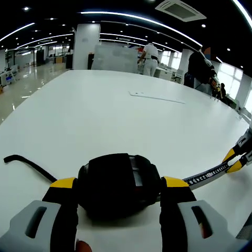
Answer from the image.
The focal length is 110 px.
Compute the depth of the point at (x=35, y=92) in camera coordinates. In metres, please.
around 0.4 m

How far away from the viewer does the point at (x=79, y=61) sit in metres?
around 3.5 m

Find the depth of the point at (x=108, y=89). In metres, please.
around 0.5 m

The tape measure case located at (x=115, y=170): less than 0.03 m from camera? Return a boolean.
false

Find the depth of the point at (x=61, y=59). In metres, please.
around 3.9 m

